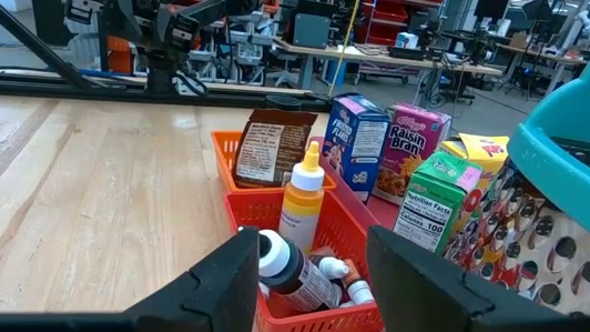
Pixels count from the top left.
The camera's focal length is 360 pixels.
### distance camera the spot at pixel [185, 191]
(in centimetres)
43 cm

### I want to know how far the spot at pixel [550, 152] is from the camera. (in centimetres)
15 cm

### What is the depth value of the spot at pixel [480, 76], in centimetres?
393 cm

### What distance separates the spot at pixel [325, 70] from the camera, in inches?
150 in

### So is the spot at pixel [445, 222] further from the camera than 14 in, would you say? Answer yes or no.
no

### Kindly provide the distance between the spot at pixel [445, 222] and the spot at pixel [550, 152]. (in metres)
0.13 m

